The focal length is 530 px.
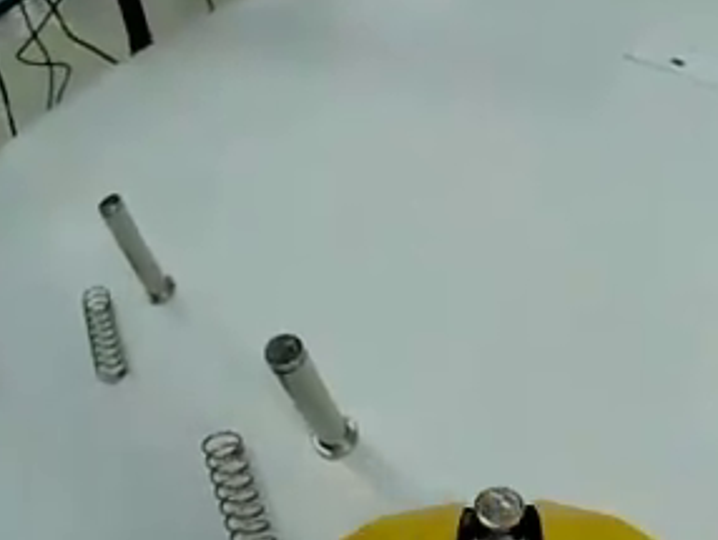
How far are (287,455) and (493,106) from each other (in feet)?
0.81

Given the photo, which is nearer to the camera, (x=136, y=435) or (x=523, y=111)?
(x=136, y=435)

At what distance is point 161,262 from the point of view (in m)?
0.28

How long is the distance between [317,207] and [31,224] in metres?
0.23

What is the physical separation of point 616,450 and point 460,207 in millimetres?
142

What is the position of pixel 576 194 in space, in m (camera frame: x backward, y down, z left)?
(-0.252, -0.039, -0.109)

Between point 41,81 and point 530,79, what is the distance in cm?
272.8

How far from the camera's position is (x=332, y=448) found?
7.34 inches

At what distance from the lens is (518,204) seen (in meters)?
0.25

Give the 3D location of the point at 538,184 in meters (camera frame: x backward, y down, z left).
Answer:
(-0.262, -0.045, -0.092)

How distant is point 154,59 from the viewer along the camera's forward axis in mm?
504

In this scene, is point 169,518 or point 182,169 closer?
point 169,518

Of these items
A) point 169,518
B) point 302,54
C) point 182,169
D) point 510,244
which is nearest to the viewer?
point 169,518

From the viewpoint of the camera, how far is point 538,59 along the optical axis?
36.1 cm

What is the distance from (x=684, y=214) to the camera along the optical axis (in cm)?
22.9

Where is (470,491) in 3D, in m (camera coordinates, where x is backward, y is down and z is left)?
(-0.164, 0.074, -0.035)

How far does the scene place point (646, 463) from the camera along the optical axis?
154 millimetres

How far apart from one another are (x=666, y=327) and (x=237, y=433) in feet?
0.58

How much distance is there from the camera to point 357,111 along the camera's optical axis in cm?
34.4

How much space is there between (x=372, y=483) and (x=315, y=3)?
1.660 feet

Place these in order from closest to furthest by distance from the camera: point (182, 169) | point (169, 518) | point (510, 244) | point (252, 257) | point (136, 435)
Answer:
point (169, 518) < point (136, 435) < point (510, 244) < point (252, 257) < point (182, 169)

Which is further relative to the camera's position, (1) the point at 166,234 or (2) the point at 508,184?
(1) the point at 166,234

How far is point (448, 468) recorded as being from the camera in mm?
172
